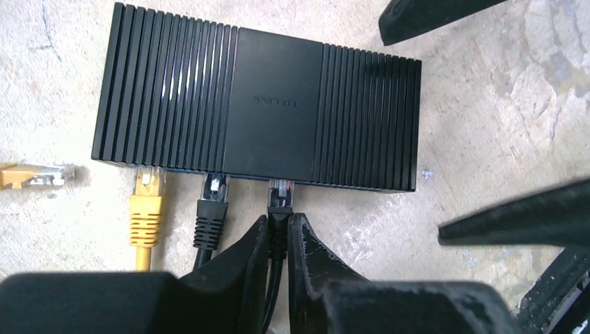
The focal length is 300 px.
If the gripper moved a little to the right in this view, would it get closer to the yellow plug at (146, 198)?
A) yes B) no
B
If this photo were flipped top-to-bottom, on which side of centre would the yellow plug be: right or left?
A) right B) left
B
